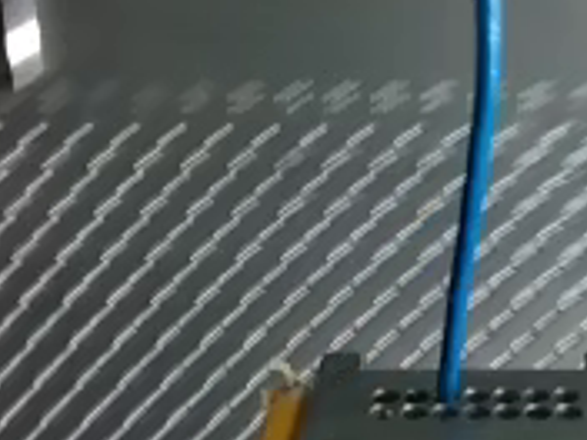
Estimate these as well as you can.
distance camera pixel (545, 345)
~428 millimetres
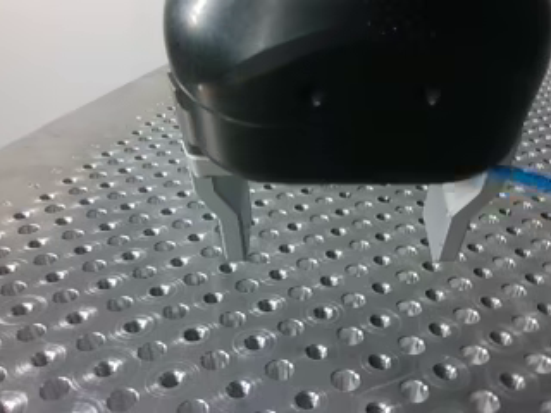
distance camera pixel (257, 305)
~186 millimetres
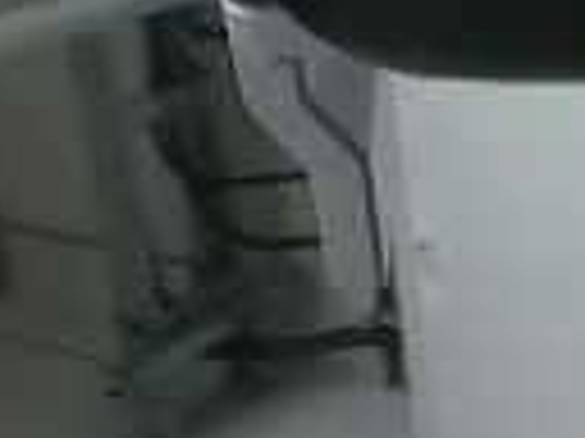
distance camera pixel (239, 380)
~2231 millimetres
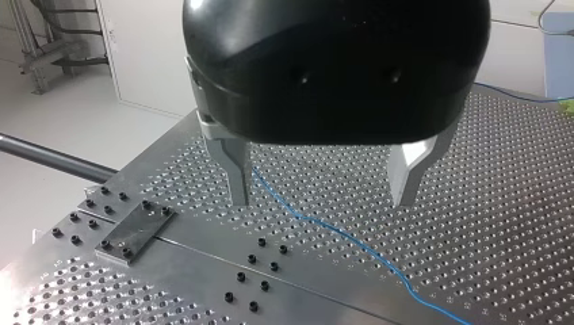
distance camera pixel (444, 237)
~567 millimetres
